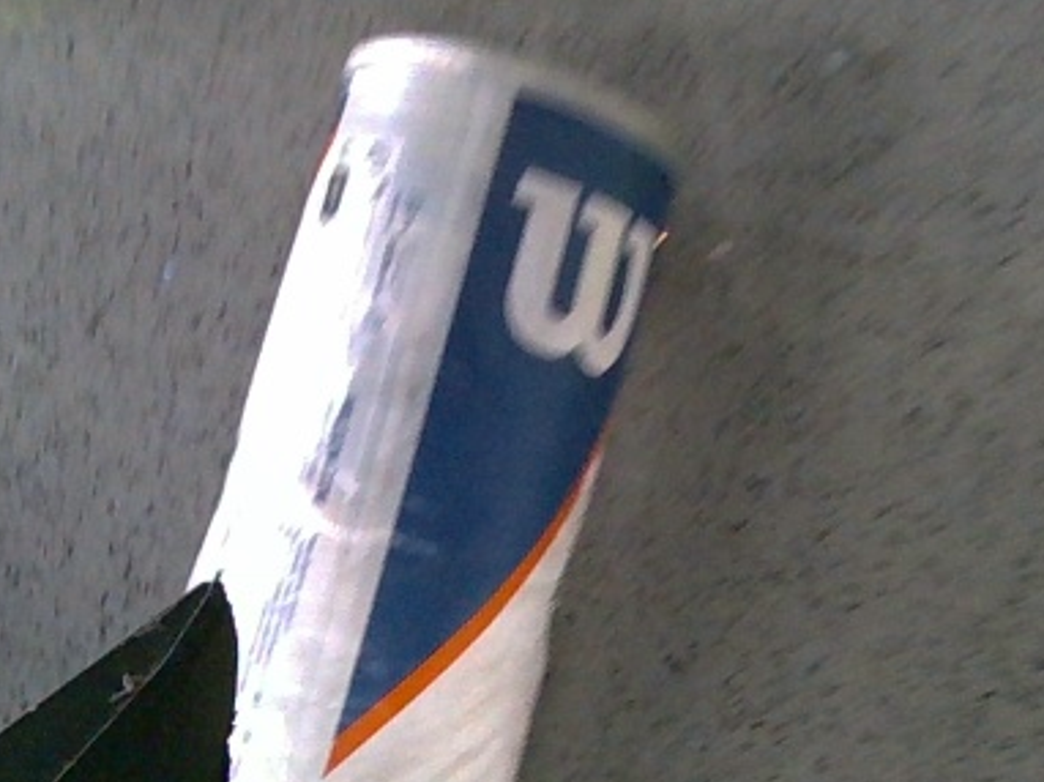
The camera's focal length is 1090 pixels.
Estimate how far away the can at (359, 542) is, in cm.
21.2
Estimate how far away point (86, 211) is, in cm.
30.4
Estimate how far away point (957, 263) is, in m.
0.254
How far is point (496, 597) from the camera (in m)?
0.201
